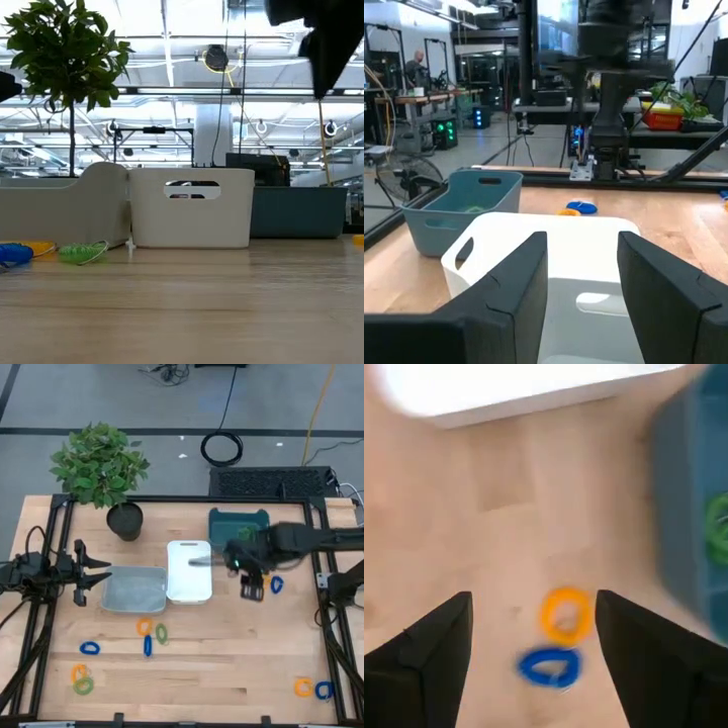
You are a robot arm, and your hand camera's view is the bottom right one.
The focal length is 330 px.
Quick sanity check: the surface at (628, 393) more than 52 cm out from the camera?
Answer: No
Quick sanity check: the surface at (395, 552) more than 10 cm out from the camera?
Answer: Yes
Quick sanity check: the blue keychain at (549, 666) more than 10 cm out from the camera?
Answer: Yes
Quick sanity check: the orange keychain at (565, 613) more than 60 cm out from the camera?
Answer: No
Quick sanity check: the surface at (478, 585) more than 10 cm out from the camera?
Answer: Yes
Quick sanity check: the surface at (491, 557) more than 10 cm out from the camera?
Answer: Yes
